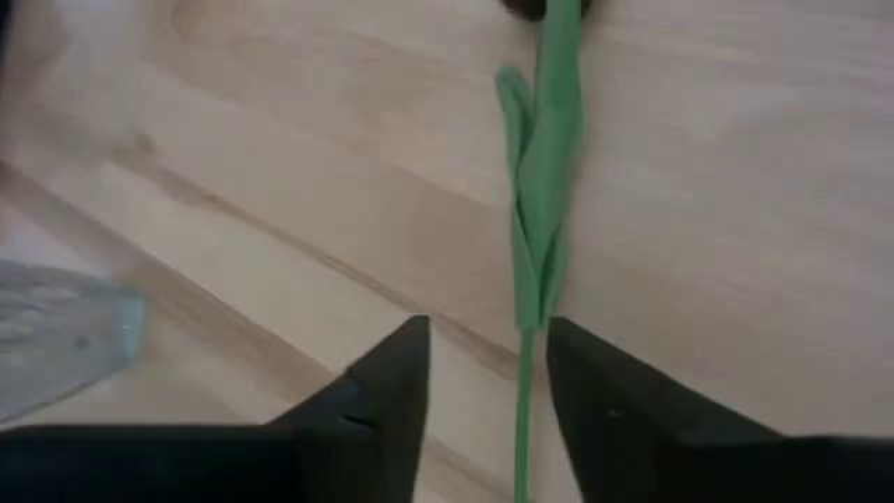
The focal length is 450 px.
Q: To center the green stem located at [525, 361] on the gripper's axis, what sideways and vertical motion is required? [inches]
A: 0.7 to the right, then 1.6 down
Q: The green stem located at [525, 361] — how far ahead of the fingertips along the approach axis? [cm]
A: 4.6
